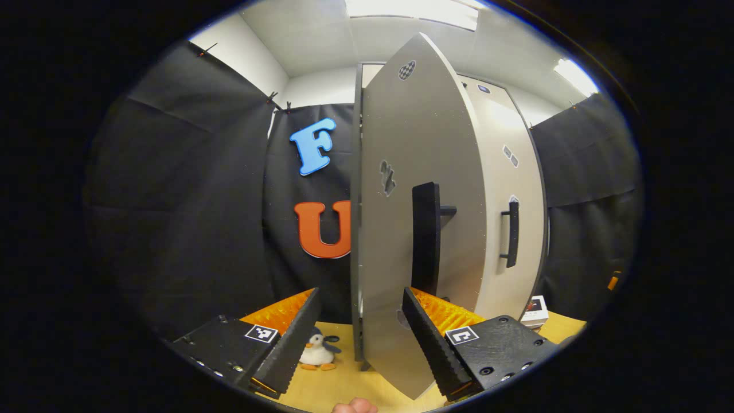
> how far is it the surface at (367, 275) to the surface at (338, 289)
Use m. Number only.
0.679
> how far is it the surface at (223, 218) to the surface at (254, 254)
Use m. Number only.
0.265
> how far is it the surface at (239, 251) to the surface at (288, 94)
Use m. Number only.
1.542
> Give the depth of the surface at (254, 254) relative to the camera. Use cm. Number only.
72.9
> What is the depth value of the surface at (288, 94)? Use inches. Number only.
49.6
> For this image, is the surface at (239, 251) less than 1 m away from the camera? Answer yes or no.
yes
